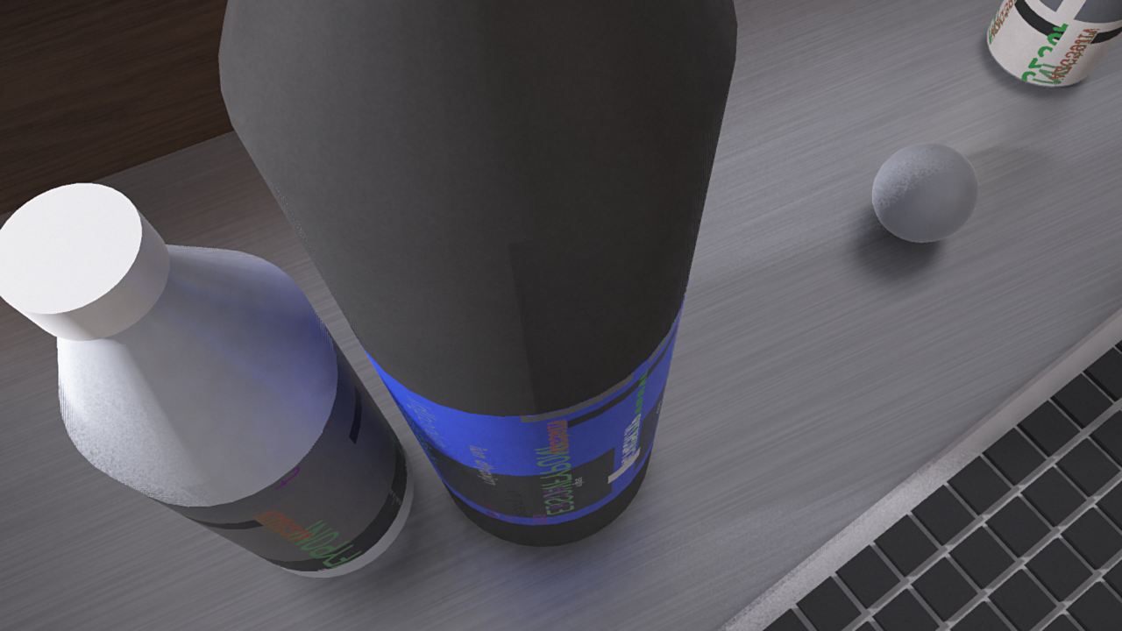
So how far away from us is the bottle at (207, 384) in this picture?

7.9 in.

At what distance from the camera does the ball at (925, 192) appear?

14.1 in.

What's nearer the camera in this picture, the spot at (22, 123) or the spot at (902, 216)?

The spot at (902, 216).

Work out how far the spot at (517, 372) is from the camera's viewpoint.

6.9 in.

